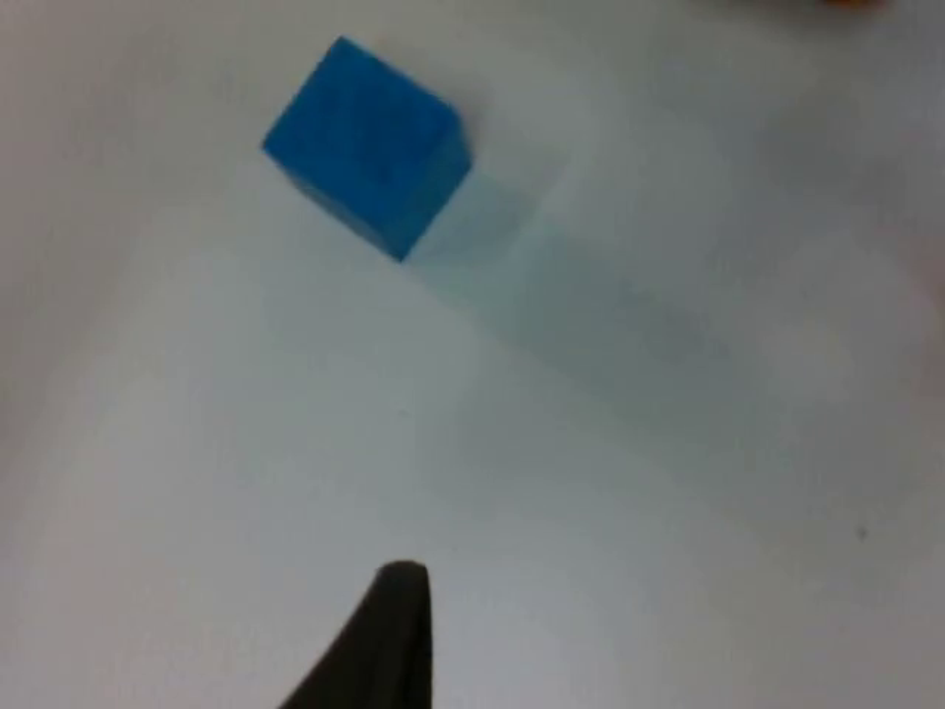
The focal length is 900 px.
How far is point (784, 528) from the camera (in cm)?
31.8
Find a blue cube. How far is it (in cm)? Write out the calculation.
Position in the image: (369, 146)
Opposite edges: (297, 94), (457, 207)
Size in pixels = √((457 - 297)² + (207 - 94)²) = 196 px
Real size ≈ 7.2 cm
Distance = focal length × real size / size in pixels = 900 × 7.2 / 196 = 33.1 cm
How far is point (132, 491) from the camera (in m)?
0.34
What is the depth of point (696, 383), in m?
0.33
